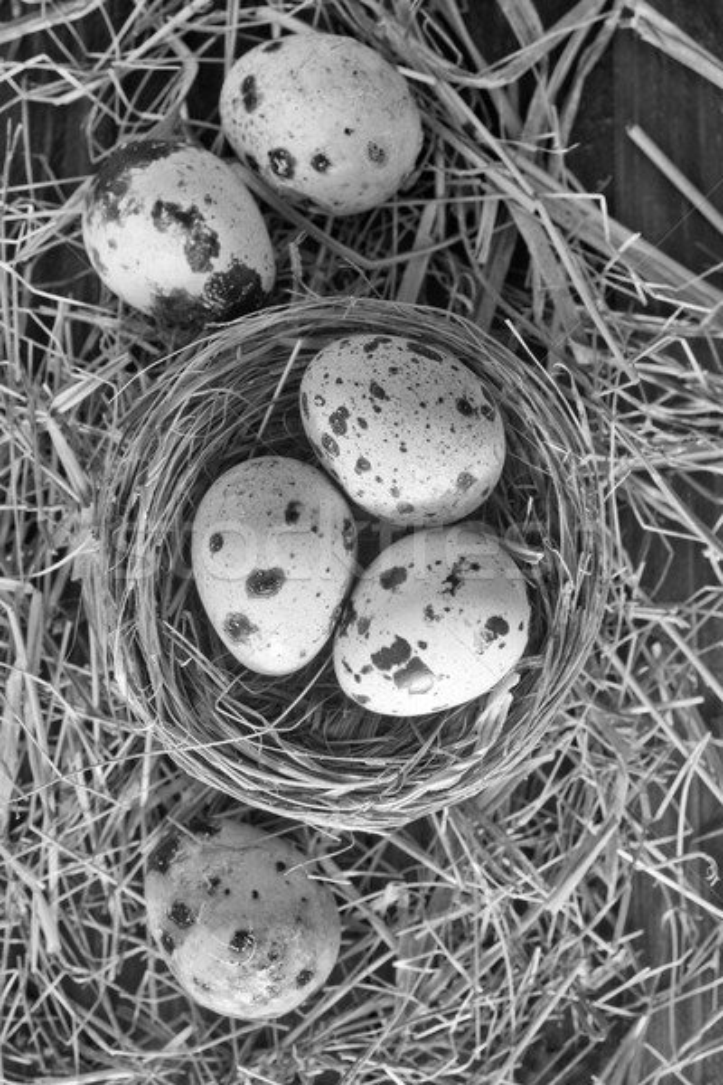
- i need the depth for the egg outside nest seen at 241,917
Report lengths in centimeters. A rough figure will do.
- Maybe 27 cm.
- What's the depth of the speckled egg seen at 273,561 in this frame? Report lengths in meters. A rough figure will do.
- Somewhere near 0.25 m.
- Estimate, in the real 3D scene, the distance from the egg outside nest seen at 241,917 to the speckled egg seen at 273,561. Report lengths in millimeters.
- Close to 54 mm.
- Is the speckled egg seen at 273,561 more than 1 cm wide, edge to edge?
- Yep.
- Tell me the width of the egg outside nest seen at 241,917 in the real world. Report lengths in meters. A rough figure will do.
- That'd be about 0.03 m.
